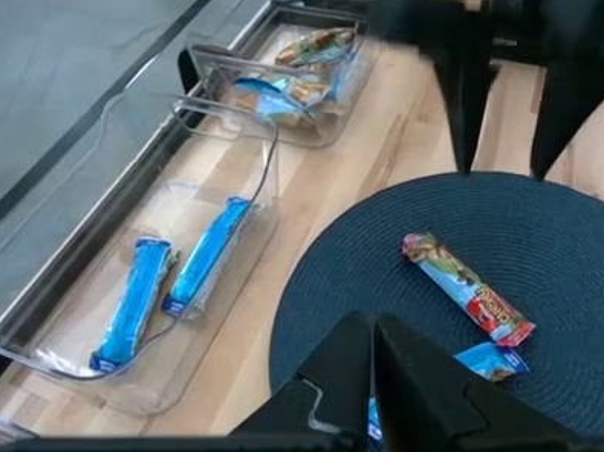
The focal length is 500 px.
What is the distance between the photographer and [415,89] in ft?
1.968

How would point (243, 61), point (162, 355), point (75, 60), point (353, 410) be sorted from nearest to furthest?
point (353, 410), point (162, 355), point (243, 61), point (75, 60)

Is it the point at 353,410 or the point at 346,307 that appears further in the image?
the point at 346,307

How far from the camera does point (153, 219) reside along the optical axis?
504 millimetres

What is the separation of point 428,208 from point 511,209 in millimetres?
79

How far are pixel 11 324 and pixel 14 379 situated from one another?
1.84 inches

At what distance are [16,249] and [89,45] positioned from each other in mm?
2243

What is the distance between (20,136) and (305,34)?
173.8cm

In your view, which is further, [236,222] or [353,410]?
[236,222]

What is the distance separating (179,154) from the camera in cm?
56.3

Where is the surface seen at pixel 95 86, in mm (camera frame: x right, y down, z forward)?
(-887, -601, 2197)

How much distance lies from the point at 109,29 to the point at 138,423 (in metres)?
2.515

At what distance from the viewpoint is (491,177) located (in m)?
0.495

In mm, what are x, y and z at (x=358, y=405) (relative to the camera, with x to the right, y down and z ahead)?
(8, 24, 64)

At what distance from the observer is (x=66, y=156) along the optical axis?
6.289ft

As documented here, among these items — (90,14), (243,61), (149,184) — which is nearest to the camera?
(149,184)

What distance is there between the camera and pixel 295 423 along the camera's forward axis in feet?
0.194

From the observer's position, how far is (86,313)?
1.445ft

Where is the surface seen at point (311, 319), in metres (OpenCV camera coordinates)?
(0.008, 0.079, 0.415)

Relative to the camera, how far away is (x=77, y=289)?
45.8cm

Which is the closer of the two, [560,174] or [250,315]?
[250,315]

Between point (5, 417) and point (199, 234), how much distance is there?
217 millimetres

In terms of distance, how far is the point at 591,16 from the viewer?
214 millimetres
